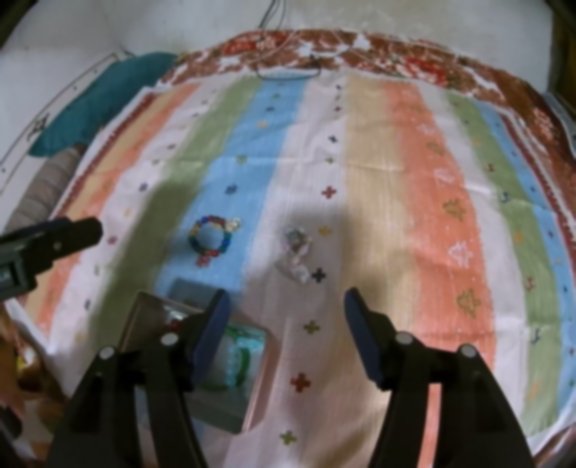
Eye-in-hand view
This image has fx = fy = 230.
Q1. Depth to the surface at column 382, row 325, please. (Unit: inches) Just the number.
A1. 3.3

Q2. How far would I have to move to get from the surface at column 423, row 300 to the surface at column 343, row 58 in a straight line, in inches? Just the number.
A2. 27.8

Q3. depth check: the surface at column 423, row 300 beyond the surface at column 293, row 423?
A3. Yes.

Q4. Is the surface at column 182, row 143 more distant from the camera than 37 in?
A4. No.

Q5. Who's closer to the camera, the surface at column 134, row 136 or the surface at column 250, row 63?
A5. surface at column 134, row 136

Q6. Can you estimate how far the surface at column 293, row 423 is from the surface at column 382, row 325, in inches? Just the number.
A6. 6.3

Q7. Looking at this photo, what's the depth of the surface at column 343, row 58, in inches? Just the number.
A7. 21.8

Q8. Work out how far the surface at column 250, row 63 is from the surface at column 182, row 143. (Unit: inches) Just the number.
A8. 17.0

